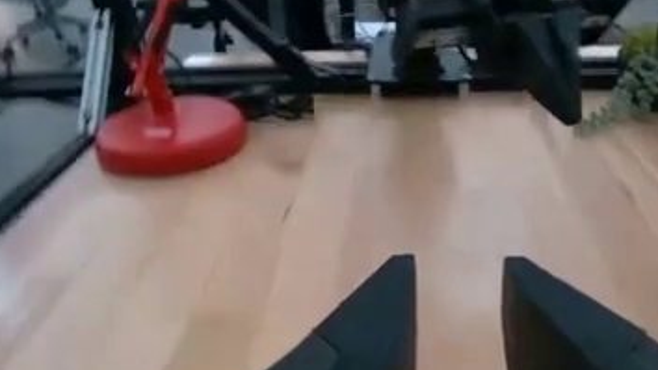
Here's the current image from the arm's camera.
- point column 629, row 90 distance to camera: 66.4 cm
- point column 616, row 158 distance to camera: 58.5 cm
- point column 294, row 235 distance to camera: 48.9 cm
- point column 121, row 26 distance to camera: 76.4 cm
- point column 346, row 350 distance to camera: 7.0 cm
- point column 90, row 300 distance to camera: 43.0 cm
